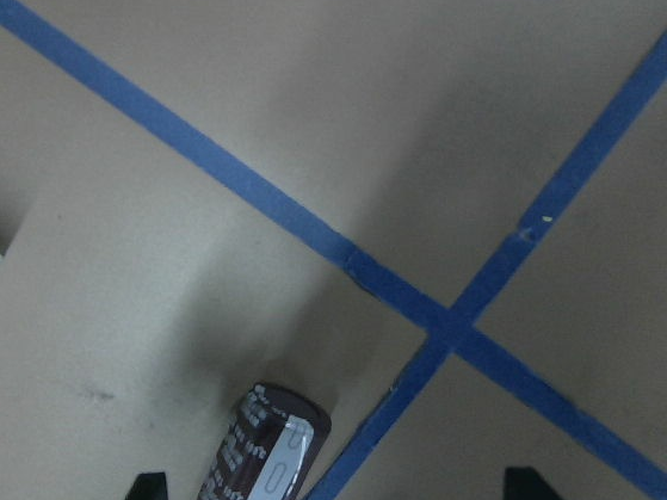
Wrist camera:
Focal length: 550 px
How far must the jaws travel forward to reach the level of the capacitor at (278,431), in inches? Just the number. 0.7
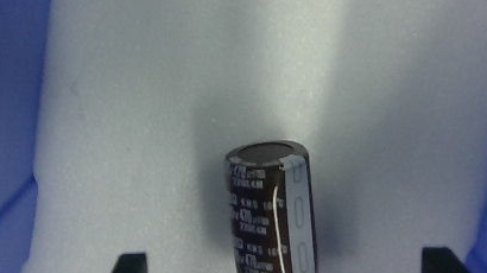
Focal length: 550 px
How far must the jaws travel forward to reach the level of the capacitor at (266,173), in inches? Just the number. 1.5
